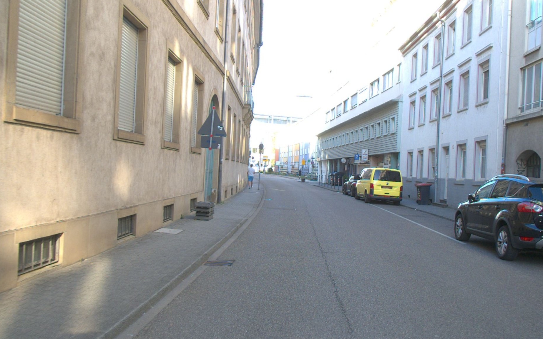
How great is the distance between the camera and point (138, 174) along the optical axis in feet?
30.8

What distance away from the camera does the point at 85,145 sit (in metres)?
7.04

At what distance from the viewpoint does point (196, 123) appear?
15.3m

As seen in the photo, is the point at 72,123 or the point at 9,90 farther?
the point at 72,123

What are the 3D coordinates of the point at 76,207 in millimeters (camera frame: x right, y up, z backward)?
(-2782, -517, -6854)

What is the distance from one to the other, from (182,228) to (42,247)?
16.3 ft

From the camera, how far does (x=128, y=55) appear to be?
29.6 ft

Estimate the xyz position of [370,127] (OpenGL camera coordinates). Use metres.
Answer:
(8.45, 3.39, -40.45)

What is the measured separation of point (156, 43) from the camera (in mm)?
10165

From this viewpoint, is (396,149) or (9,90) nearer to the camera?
(9,90)

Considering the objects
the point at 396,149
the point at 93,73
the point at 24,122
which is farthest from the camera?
the point at 396,149

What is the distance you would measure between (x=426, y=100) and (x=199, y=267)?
75.0ft

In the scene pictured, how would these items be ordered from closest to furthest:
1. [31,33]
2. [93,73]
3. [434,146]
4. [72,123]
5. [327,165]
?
[31,33] → [72,123] → [93,73] → [434,146] → [327,165]

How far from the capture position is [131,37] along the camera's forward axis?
914 centimetres

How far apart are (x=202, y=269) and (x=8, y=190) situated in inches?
123

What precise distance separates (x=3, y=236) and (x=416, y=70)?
1137 inches

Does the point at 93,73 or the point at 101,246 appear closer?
the point at 93,73

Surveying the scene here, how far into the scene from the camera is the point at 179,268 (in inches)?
276

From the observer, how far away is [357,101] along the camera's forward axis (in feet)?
153

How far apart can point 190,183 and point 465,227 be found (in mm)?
7661

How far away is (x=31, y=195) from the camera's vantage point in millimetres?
5686

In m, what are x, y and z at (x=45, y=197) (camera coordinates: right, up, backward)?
(-2.79, -0.33, -5.93)

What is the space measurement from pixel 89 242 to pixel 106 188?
3.17 feet
